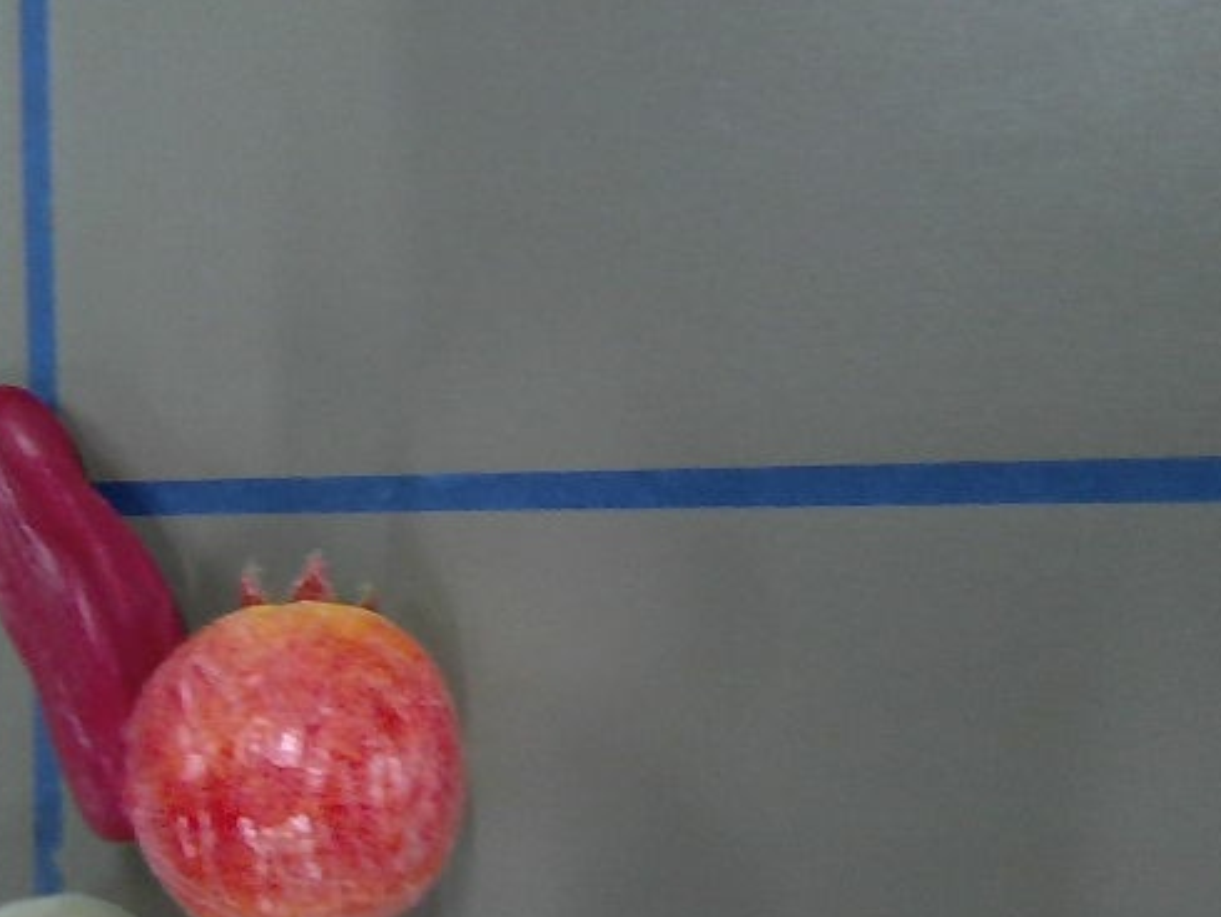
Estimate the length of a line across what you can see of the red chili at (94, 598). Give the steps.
Real size ≈ 4.2 cm
Edge pixels: (9, 633), (161, 571)
Size in pixels = √((161 − 9)² + (633 − 571)²) = 164 px
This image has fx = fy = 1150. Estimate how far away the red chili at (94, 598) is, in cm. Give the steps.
Distance from the camera = focal length × real size ÷ size in pixels = 1150 × 4.2 ÷ 164 = 29.5 cm
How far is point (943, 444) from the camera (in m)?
0.271
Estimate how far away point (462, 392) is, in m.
0.303
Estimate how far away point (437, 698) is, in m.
0.260
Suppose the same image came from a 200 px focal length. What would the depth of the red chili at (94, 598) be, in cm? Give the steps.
Distance from the camera = focal length × real size ÷ size in pixels = 200 × 4.2 ÷ 164 = 5.1 cm
